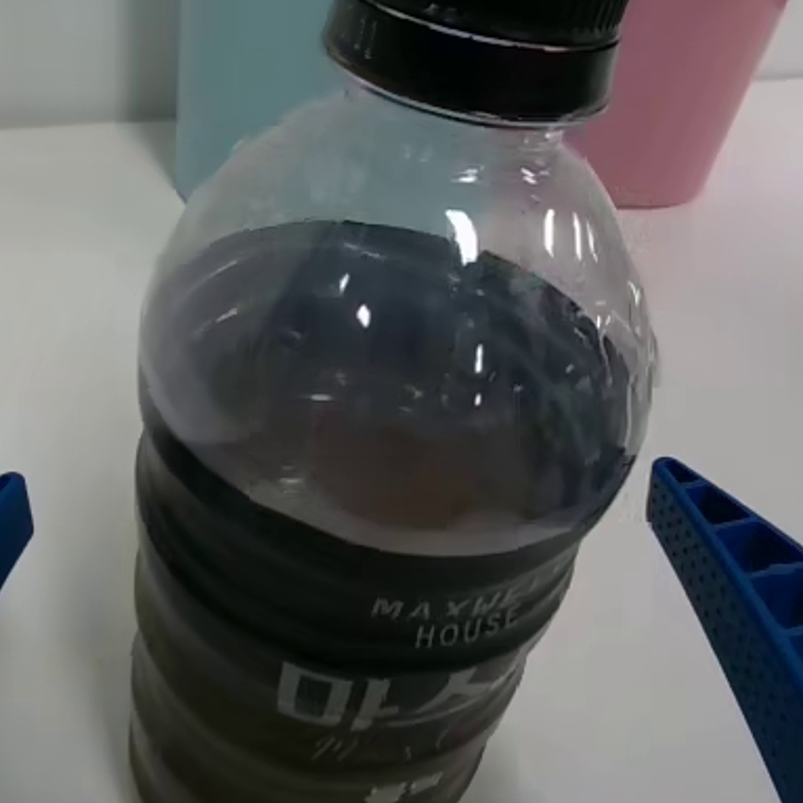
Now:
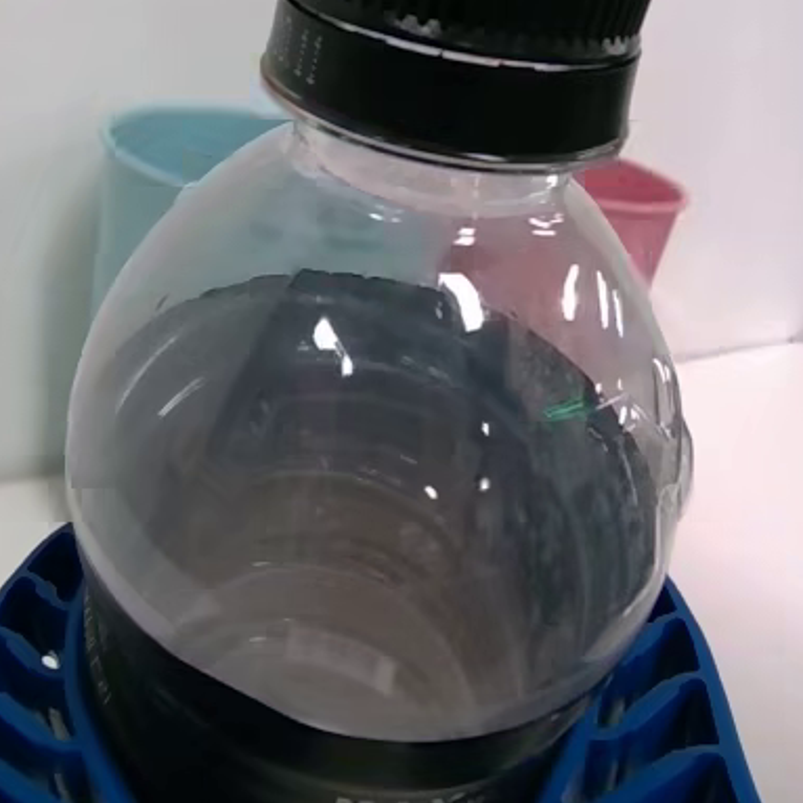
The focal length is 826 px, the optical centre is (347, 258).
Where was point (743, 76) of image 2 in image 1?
out of view
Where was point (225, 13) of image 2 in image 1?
out of view
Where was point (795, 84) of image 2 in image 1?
out of view
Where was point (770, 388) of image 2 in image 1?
out of view
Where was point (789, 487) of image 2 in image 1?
out of view
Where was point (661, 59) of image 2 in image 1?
out of view
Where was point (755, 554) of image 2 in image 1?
out of view
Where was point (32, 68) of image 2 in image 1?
out of view
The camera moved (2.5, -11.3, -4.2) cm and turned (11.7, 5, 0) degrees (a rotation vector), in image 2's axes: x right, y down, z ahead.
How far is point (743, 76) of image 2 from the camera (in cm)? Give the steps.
Match in image 1: out of view, so can't triangulate
Depth by eye ≈ 66.2 cm
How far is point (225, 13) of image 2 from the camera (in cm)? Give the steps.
Match in image 1: out of view, so can't triangulate
Depth by eye ≈ 42.3 cm
